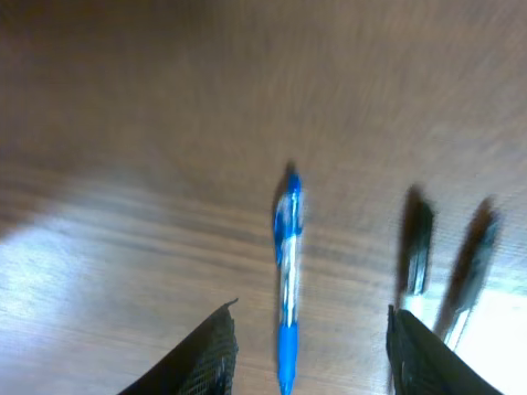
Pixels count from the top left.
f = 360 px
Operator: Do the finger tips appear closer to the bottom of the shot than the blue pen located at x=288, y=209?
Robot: yes
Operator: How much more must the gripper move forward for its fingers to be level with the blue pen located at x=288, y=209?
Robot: about 10.7 centimetres
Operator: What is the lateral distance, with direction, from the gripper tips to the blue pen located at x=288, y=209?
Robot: 1.4 centimetres left
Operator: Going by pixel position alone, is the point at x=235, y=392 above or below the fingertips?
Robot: below
